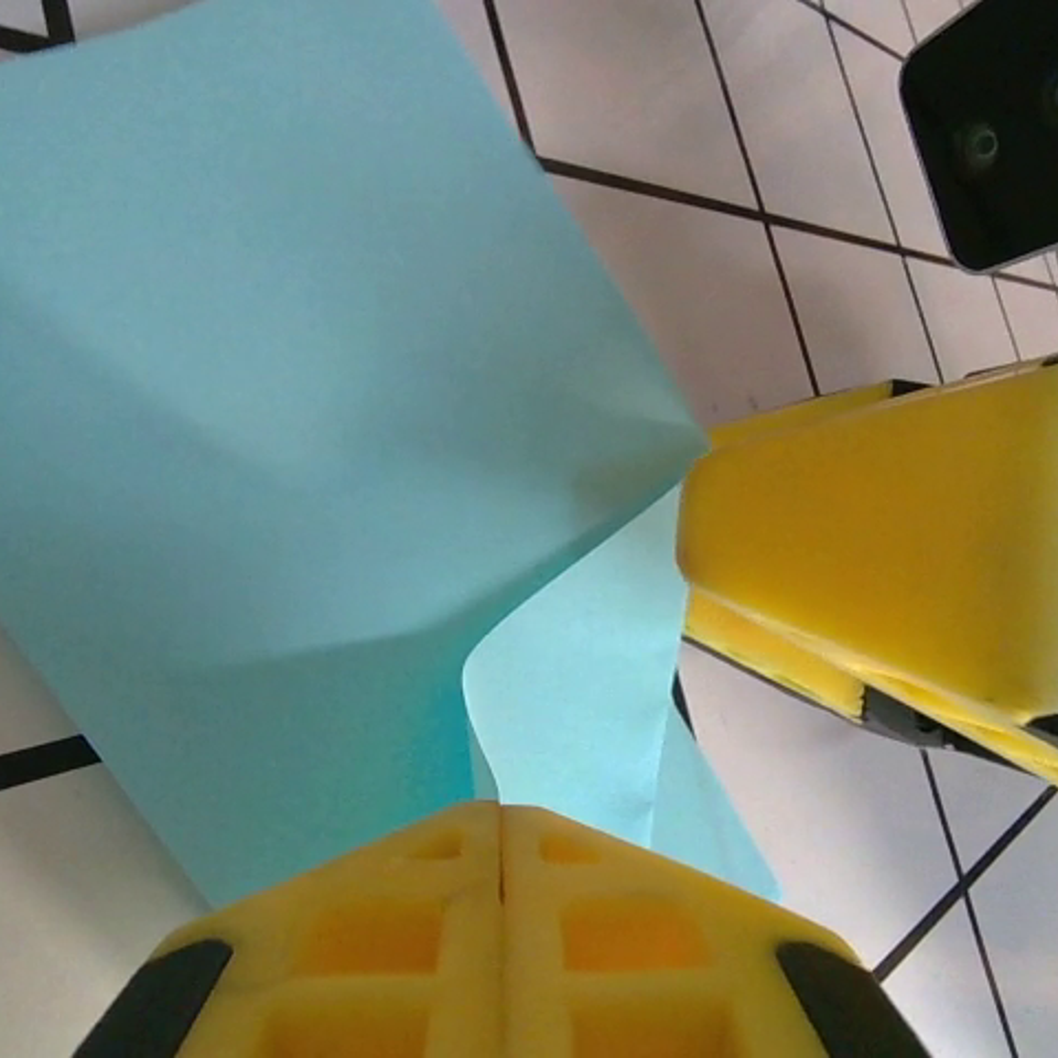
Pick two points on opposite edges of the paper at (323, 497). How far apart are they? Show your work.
Actual span ≈ 13.1 cm
Opposite edges: (37, 58), (508, 780)
Span in pixels = √((508 - 37)² + (780 - 58)²) = 862 px
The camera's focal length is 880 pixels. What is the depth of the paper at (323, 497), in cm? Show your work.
Distance = focal length · actual span / span in pixels = 880 · 13.1 / 862 = 13.4 cm
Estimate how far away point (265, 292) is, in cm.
14.1
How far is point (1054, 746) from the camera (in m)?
0.081
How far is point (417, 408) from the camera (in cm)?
15.5
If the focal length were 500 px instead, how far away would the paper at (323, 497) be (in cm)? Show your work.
Distance = focal length · actual span / span in pixels = 500 · 13.1 / 862 = 7.6 cm
